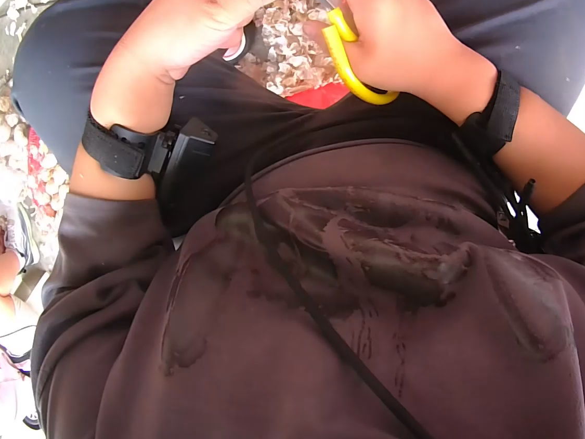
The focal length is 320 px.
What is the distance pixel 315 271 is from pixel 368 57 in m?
0.153

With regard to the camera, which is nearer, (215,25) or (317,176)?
(215,25)

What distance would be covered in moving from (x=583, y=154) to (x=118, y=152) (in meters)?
0.353

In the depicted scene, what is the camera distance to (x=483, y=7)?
19.3 centimetres

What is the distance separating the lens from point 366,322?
159mm

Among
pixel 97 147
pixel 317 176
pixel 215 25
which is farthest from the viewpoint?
pixel 317 176

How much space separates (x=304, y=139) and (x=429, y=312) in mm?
203

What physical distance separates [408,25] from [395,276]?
0.171 metres

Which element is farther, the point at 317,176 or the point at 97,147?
the point at 317,176

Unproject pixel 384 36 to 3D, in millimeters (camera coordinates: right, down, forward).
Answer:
(60, -128, 191)

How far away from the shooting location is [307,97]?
1.927ft

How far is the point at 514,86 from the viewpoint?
0.186m

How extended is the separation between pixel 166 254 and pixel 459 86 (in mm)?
272

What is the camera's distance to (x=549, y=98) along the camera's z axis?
0.663 ft

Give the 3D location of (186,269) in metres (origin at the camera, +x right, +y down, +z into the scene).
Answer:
(-0.069, 0.033, 0.198)

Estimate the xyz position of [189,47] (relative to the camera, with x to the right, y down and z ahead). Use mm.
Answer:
(-69, -103, 172)

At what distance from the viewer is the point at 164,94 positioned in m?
0.207

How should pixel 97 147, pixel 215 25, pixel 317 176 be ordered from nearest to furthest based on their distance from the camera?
pixel 215 25 → pixel 97 147 → pixel 317 176

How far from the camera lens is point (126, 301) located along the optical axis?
21.0 centimetres

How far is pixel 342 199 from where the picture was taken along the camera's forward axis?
0.209 meters

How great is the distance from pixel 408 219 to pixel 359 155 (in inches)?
2.54

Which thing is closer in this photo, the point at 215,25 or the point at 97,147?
the point at 215,25

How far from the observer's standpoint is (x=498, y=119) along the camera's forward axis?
0.186m
